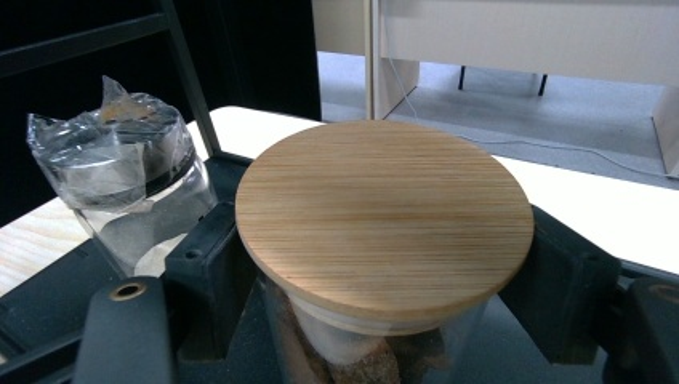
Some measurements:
Does the gap between the lens and point (510, 140) exceed 100 cm? Write 1 for yes and 0 for no.
1
Which is closer to the camera if you compare point (542, 324) and point (439, 108)? Reply in plain English.
Point (542, 324) is closer.
Need to know if point (63, 351) is further from the camera than point (149, 236). Write 1 for yes and 0 for no.
0
Less than 2.6 cm from the camera: is that where the upright wooden-lidded jar at pixel (385, 210) is? Write 1 for yes and 0 for no.
0
